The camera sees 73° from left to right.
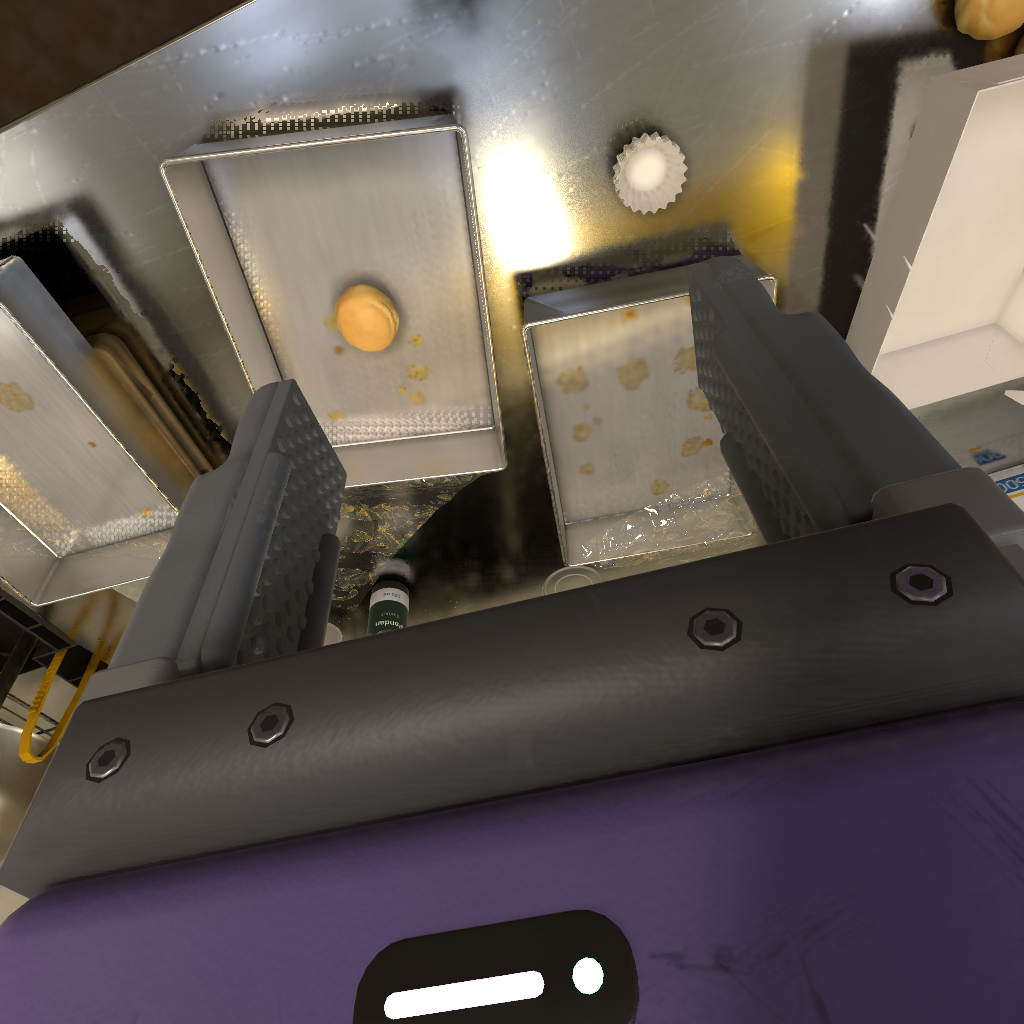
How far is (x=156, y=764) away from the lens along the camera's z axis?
0.220 feet

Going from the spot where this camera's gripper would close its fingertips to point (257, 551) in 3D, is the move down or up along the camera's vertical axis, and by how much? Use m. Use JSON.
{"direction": "down", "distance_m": 0.035}

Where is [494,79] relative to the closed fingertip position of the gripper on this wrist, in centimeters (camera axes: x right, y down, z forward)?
(-0.8, -23.4, 26.6)

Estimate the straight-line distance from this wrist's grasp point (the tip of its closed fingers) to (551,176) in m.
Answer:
0.36

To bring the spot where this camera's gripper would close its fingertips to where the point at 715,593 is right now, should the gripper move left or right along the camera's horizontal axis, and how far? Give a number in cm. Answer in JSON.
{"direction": "right", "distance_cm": 2.1}

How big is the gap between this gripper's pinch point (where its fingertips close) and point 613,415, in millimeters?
452

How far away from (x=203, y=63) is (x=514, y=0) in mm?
185

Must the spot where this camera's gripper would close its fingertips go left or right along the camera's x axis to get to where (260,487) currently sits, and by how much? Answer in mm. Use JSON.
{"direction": "left", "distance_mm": 41}

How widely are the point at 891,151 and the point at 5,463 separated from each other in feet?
2.29

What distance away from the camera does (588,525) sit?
2.196 feet

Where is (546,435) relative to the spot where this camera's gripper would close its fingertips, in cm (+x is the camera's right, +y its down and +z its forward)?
(3.1, -3.4, 41.7)

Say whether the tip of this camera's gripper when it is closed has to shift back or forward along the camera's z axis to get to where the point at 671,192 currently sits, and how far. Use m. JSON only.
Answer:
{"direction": "forward", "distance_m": 0.293}

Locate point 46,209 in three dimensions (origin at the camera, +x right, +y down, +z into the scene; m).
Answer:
(-0.305, -0.198, 0.448)

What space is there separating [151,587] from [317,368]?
463 millimetres

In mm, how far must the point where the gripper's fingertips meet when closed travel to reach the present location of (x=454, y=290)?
380

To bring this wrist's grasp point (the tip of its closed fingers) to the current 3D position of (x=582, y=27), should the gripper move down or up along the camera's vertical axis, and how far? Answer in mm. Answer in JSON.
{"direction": "up", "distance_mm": 255}

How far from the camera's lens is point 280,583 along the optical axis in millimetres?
119

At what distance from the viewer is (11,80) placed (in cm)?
107.7

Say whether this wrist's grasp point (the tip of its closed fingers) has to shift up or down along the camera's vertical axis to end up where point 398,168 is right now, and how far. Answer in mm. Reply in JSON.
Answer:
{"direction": "up", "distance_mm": 194}

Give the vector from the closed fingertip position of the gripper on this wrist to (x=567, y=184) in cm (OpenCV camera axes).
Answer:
(4.0, -19.1, 31.0)
